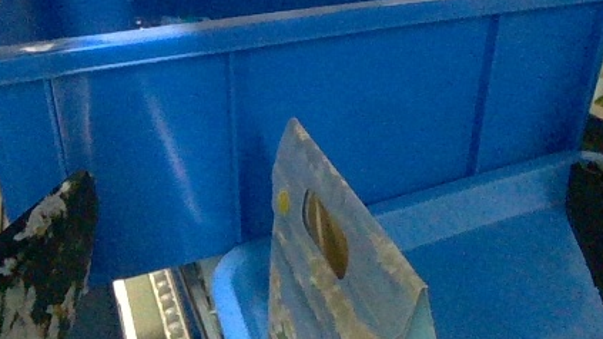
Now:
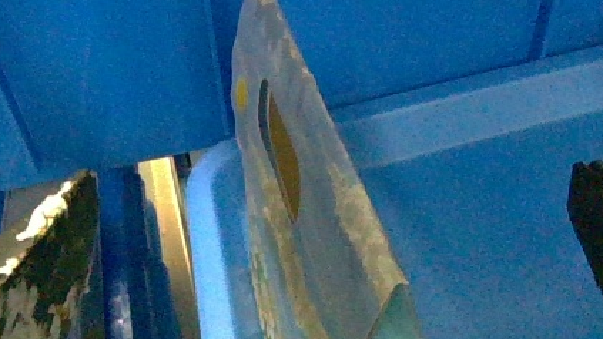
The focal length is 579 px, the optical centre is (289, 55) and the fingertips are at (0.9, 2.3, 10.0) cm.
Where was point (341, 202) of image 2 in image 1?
[382, 254]
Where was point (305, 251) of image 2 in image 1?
[355, 291]
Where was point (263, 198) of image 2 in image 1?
[309, 271]
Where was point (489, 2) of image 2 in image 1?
[435, 133]
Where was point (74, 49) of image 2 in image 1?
[133, 175]
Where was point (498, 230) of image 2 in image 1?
[461, 308]
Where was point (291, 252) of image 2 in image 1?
[340, 299]
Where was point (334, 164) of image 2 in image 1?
[373, 233]
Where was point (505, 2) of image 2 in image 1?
[446, 133]
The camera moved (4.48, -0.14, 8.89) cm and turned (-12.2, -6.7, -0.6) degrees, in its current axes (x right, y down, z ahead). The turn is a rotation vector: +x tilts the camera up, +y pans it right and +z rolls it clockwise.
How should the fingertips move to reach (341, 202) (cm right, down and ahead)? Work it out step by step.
Same point in image 1: (382, 254)
Lens distortion: small
Corrected for the turn = (382, 254) rotated by (12.2, 6.7, 0.6) degrees = (446, 128)
Parallax in x = 446 - 341 = 105 px
Pixels from centre = 446 - 289 = 157 px
Depth = (focal length * move right - pixels from centre * move ahead) / parallax = (579 * 4.48 - 157 * 8.89) / 105 = (2593.92 - 1395.73) / 105 = 1198.19 / 105 = 11.4 cm
Right of the camera = (x - centre x) * depth / focal length = (341 - 289) * 11.4 / 579 = 1.0 cm
Down from the camera = (y - centre y) * depth / focal length = (202 - 55) * 11.4 / 579 = 2.9 cm
From the fingertips = (right, down, depth) - fingertips = (1.0, 2.9, 11.4) - (0.9, 2.3, 10.0) = (0.1, 0.6, 1.4) cm
Would the fingertips close on that exact spot? maybe
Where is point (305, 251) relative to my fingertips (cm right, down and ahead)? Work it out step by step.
Same point in image 1: (355, 291)
Lens distortion: small
Corrected for the turn = (355, 291) rotated by (12.2, 6.7, 0.6) degrees = (417, 161)
Parallax in x = 417 - 305 = 112 px
Pixels from centre = 417 - 289 = 128 px
Depth = (focal length * move right - pixels from centre * move ahead) / parallax = (579 * 4.48 - 128 * 8.89) / 112 = (2593.92 - 1137.92) / 112 = 1456 / 112 = 13.0 cm
Right of the camera = (x - centre x) * depth / focal length = (305 - 289) * 13.0 / 579 = 0.4 cm
Down from the camera = (y - centre y) * depth / focal length = (251 - 55) * 13.0 / 579 = 4.4 cm
From the fingertips = (right, down, depth) - fingertips = (0.4, 4.4, 13.0) - (0.9, 2.3, 10.0) = (-0.5, 2.1, 3.0) cm
Would the fingertips close on that exact spot? no
